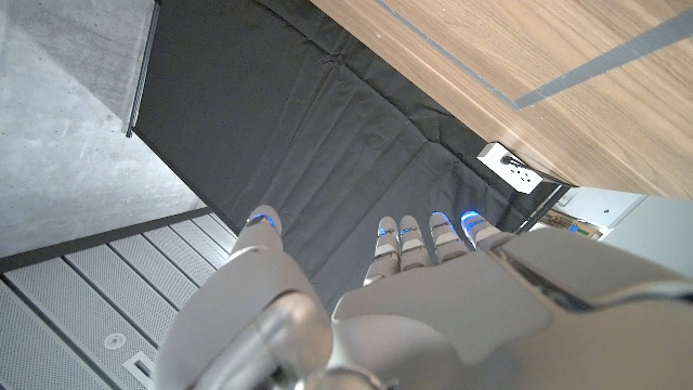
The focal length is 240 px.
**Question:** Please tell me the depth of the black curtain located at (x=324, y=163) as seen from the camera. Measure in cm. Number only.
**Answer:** 90.0

